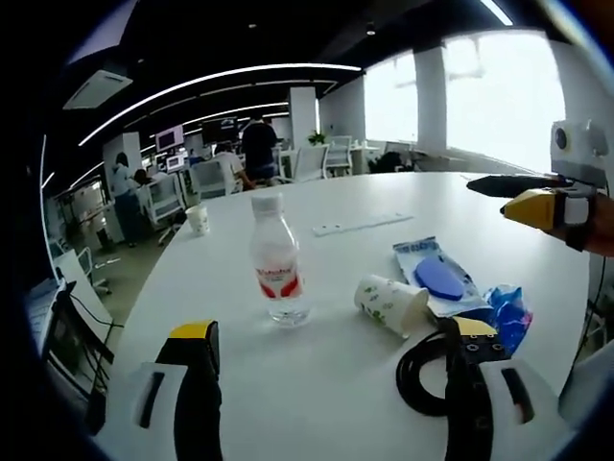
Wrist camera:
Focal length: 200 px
Please report the distance between the lens and the point at (205, 262). Report lengths in meters. Answer in JSON.
Answer: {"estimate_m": 0.41}
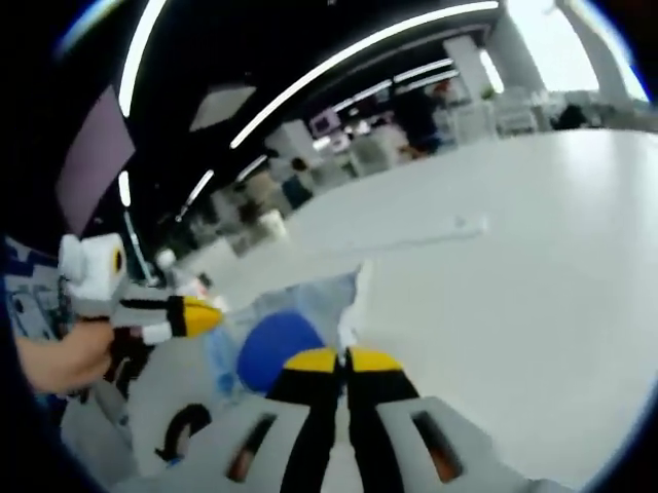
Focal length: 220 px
Please report the distance between the lens and the point at (360, 210). Report lengths in meters. Answer in JSON.
Answer: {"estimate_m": 0.57}
